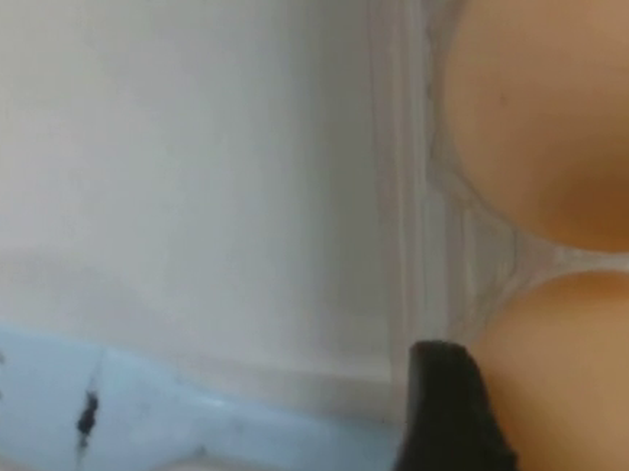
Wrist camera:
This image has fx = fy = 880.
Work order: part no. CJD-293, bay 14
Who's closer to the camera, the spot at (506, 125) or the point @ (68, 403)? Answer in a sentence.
Out of the spot at (506, 125) and the point @ (68, 403), closest to the camera is the spot at (506, 125).
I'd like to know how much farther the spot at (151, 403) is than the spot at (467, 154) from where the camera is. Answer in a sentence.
Relative to the camera, the spot at (151, 403) is deeper than the spot at (467, 154) by 0.035 m.
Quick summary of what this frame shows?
A blurry close-up of two smooth, rounded orange-tan objects in what looks like a clear plastic holder, next to a pale surface with a light blue strip and a dark shape at the bottom edge.
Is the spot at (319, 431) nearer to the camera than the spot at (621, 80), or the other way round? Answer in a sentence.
Comparing the spot at (621, 80) and the spot at (319, 431), the smaller distance from the camera belongs to the spot at (621, 80).
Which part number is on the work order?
The part number is CJD-293.
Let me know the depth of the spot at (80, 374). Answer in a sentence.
The camera sees the spot at (80, 374) at a depth of 0.146 m.
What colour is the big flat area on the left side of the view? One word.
White
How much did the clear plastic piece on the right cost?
Can't tell from a photo.
